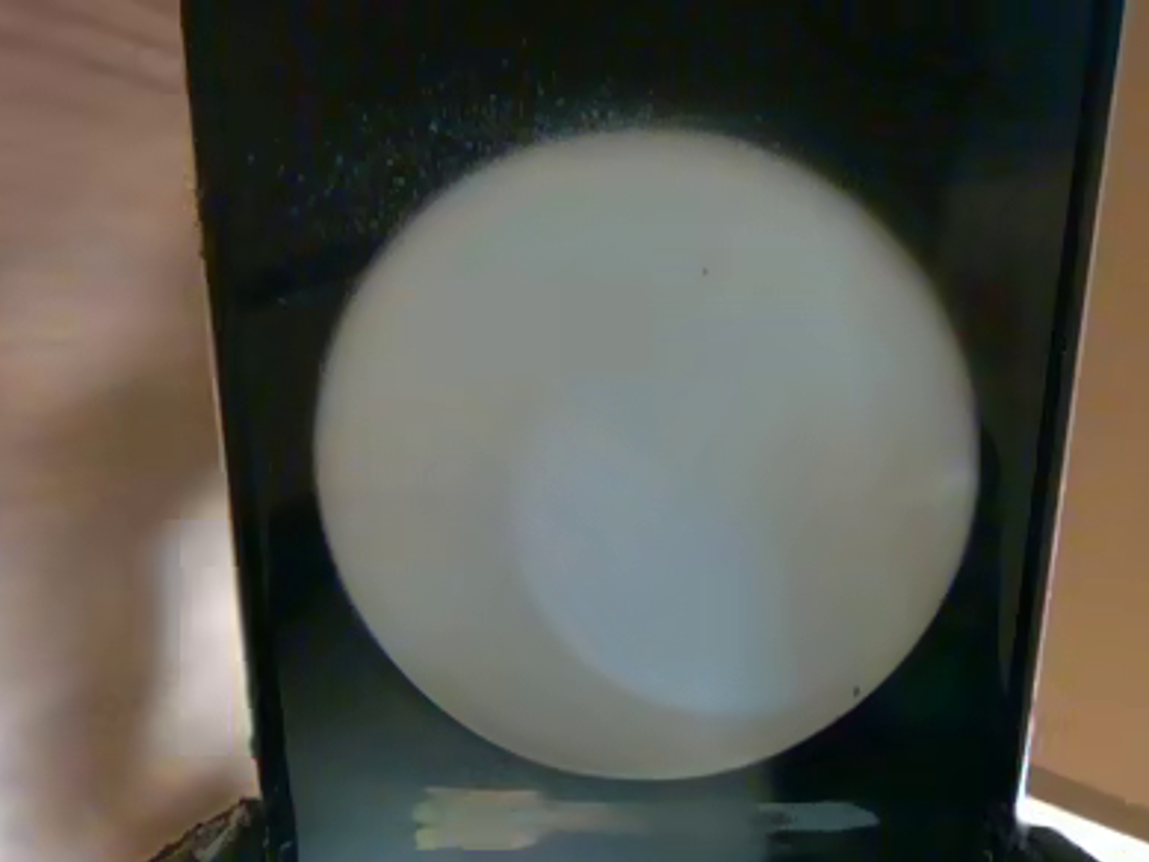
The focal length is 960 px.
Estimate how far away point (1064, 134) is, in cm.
7.3
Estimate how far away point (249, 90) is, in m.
0.072
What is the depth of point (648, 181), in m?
0.073
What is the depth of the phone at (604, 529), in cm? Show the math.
Actual size ≈ 7.0 cm
Edge pixels: (234, 529), (1050, 529)
Apparent size = 1050 - 234 = 816 px
Depth = focal length * actual size / apparent size = 960 * 7.0 / 816 = 8.2 cm
